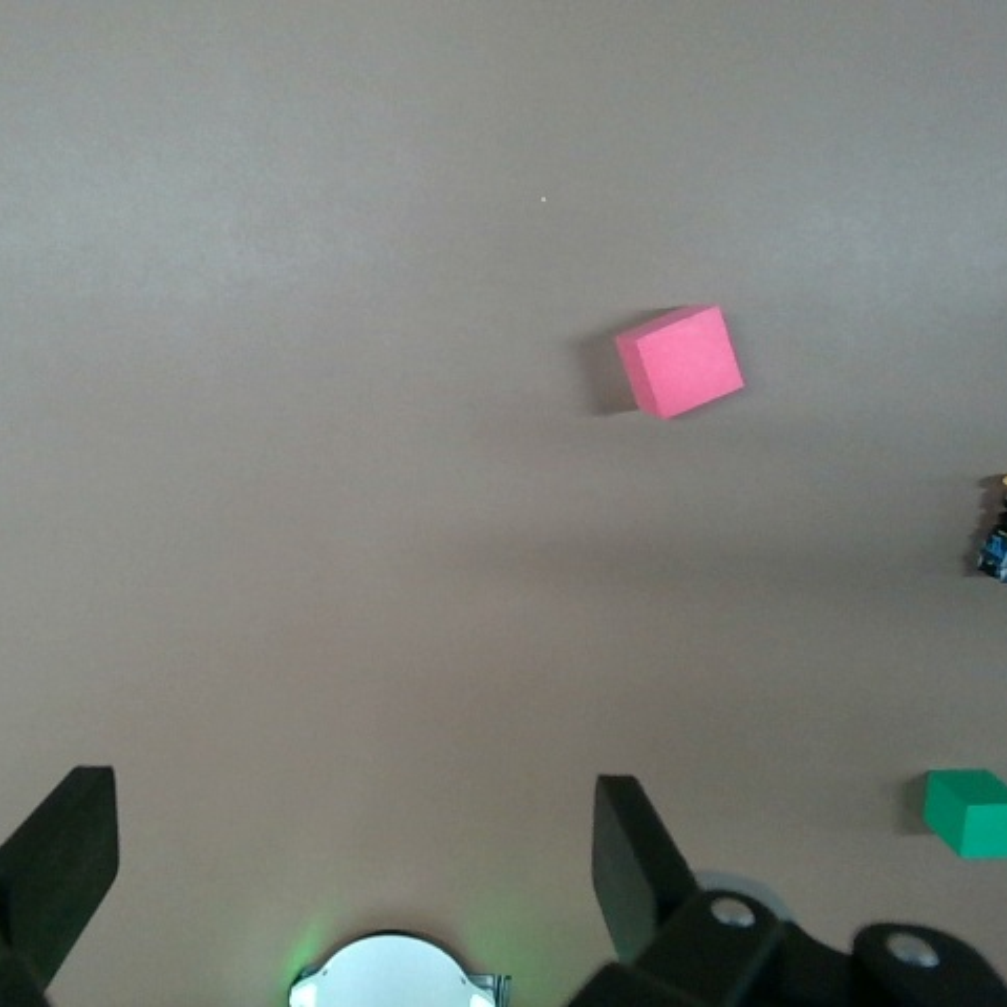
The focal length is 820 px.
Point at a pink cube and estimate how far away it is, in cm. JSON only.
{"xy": [678, 357], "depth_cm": 54.8}
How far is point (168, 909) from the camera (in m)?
0.73
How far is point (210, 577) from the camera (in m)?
0.65
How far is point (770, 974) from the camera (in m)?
0.10
